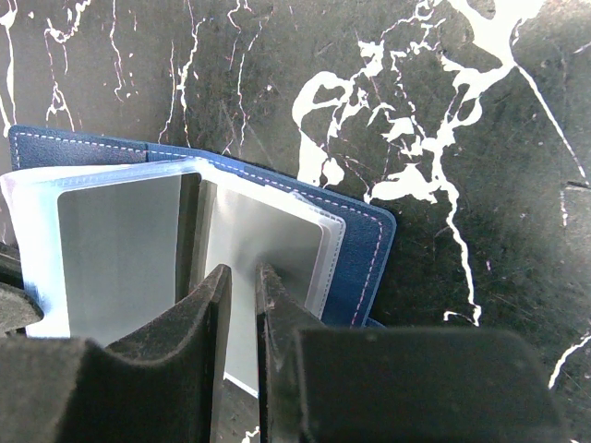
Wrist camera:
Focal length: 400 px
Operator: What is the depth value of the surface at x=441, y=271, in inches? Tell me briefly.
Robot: The depth of the surface at x=441, y=271 is 5.0 inches.
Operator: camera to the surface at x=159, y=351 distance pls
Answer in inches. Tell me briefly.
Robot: Looking through the camera, the surface at x=159, y=351 is about 2.7 inches away.
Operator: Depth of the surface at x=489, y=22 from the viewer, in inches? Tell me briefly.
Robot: From the viewpoint of this photo, the surface at x=489, y=22 is 4.0 inches away.
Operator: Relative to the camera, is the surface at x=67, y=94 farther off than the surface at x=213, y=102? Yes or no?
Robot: Yes.
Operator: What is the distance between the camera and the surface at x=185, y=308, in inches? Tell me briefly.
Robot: The surface at x=185, y=308 sits 3.8 inches from the camera.
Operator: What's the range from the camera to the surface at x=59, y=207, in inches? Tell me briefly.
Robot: The distance from the camera to the surface at x=59, y=207 is 4.7 inches.
